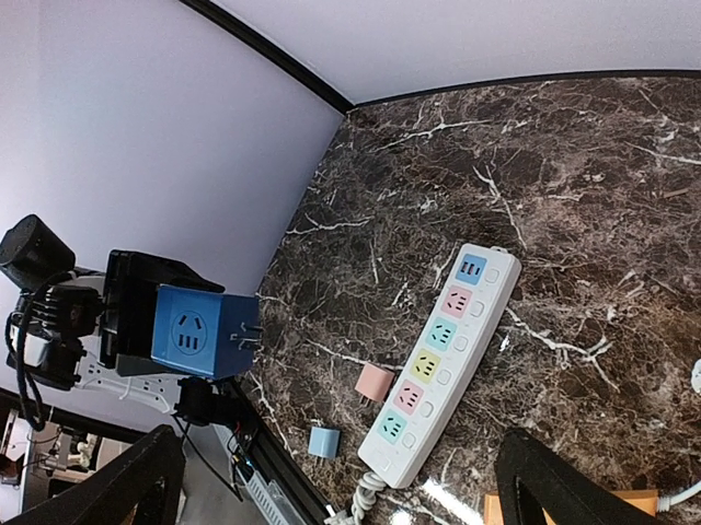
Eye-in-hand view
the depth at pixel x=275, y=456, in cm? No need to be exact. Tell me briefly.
Seen from the camera, pixel x=275, y=456 lies at a depth of 59 centimetres.

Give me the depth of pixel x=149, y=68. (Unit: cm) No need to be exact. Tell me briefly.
The depth of pixel x=149, y=68 is 67 centimetres.

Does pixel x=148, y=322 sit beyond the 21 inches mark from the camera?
no

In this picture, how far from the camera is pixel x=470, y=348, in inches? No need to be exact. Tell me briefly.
The camera is separated from pixel x=470, y=348 by 15 inches.

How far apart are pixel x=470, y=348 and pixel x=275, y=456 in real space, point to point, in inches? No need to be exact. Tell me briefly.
Between pixel x=470, y=348 and pixel x=275, y=456, the distance is 16 inches.

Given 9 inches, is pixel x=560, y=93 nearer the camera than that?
no

